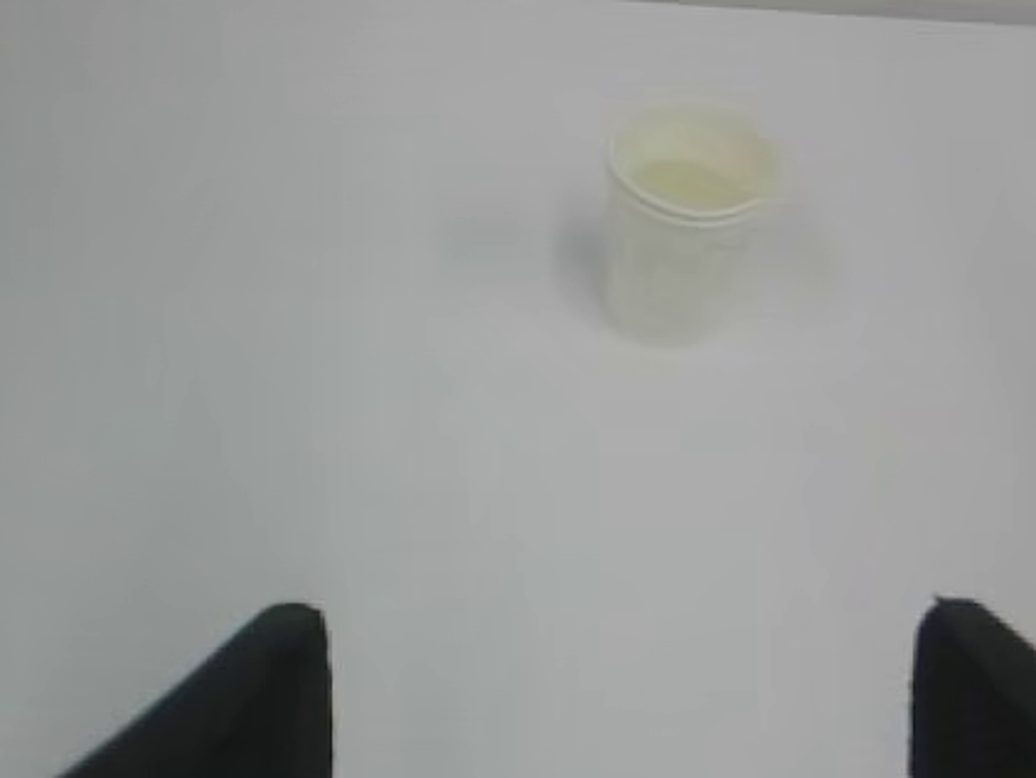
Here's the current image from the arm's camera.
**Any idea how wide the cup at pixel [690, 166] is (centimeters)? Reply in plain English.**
A gripper closing on the cup at pixel [690, 166] needs an opening of about 5.8 centimeters.

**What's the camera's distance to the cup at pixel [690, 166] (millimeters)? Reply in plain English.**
The cup at pixel [690, 166] has a depth from the camera of 507 millimeters.

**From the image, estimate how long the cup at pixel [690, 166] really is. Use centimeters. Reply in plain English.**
End to end, the cup at pixel [690, 166] spans about 9.9 centimeters.

